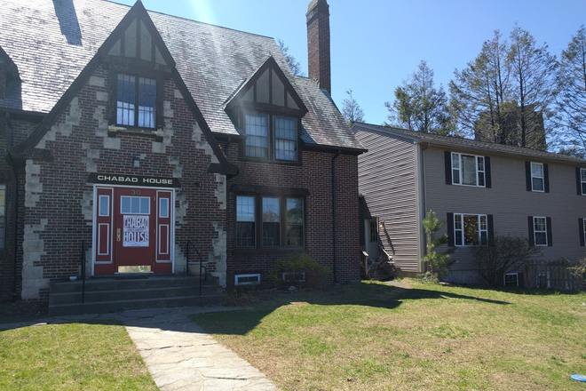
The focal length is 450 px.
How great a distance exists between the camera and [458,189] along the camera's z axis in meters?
19.7

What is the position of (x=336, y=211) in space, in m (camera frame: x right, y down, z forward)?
(1.49, 0.56, 15.39)

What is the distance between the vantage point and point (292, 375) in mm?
5660

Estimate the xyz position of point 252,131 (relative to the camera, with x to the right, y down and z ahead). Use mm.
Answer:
(-1288, -2052, 14453)

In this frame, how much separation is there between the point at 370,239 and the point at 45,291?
15.0m

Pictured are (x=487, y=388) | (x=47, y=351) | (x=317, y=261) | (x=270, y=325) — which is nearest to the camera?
(x=487, y=388)

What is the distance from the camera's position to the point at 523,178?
72.1ft

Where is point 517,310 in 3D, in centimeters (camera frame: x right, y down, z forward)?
(558, 286, 1127)

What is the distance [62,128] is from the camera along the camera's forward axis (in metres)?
10.7

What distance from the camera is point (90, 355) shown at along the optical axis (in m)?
6.19

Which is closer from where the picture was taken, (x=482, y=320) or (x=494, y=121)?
(x=482, y=320)

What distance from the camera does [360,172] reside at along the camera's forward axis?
22.7 metres

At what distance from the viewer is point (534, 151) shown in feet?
78.3

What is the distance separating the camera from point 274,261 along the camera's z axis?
14.1m

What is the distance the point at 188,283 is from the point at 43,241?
337 centimetres

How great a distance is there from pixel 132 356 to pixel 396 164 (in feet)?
51.9

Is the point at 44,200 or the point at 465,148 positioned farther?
the point at 465,148

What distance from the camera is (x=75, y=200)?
421 inches

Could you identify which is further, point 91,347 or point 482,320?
point 482,320

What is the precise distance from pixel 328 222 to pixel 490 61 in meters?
26.2

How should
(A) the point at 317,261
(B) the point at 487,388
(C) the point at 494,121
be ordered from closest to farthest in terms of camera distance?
(B) the point at 487,388, (A) the point at 317,261, (C) the point at 494,121

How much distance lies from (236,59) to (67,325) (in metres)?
11.8

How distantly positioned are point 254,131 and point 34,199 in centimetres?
662
